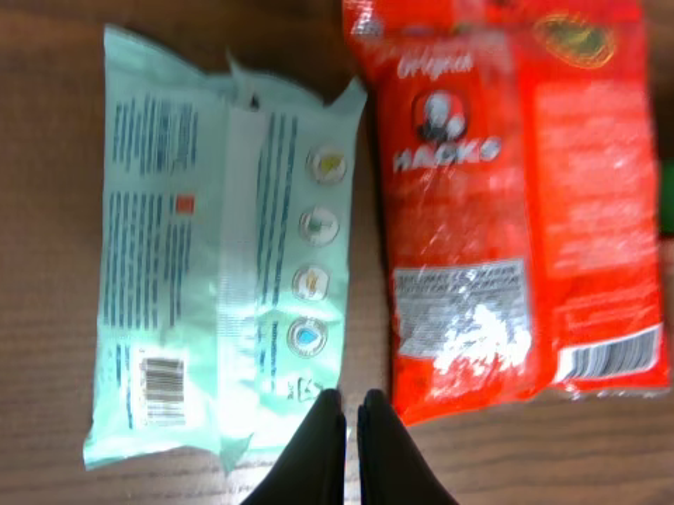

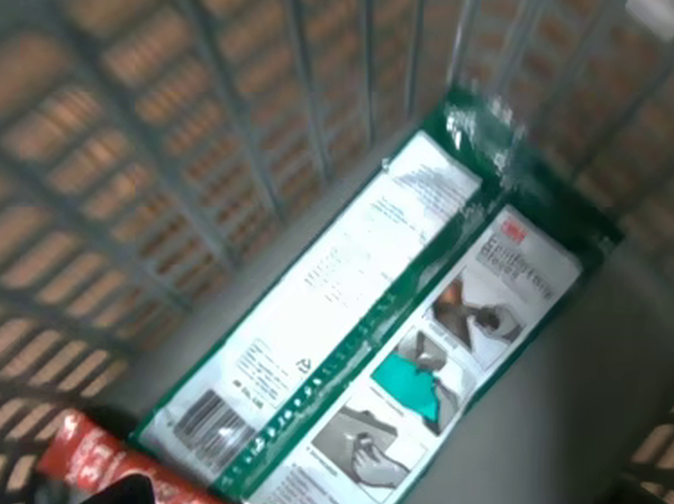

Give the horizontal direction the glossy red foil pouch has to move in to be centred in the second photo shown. right
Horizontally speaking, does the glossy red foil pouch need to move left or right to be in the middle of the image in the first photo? left
